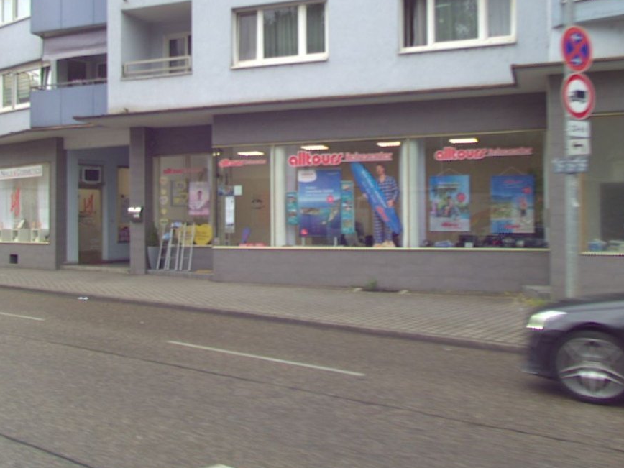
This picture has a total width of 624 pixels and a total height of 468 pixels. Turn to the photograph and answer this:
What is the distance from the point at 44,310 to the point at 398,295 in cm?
672

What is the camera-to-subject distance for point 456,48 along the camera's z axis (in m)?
15.0

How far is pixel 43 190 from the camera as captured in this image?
21.4m

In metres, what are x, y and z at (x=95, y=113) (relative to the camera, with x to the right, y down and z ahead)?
(-5.84, -3.16, 18.83)

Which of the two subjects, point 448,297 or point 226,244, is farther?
point 226,244

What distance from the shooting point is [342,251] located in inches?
623

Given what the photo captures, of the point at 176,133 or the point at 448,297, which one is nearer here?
the point at 448,297

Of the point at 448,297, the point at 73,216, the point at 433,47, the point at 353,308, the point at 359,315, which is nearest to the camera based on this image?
the point at 359,315

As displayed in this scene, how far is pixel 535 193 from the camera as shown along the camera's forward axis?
14.6 metres

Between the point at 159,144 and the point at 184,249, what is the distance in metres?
2.83

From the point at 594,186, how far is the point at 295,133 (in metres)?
6.37

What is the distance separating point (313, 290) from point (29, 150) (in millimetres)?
11176

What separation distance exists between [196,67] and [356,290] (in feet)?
21.1

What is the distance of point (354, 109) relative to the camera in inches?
618

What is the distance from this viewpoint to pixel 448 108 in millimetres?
15080

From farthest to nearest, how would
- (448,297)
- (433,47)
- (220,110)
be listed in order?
(220,110) → (433,47) → (448,297)

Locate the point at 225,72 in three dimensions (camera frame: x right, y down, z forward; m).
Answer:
(-2.04, -3.68, 16.60)

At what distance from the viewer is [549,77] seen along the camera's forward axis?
13.5 meters

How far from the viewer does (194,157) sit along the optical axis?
21229 mm

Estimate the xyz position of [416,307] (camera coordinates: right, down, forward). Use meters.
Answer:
(1.79, 1.24, 12.73)

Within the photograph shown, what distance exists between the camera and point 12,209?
22023 millimetres

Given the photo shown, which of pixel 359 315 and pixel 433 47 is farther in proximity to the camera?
pixel 433 47

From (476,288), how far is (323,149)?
6482 mm
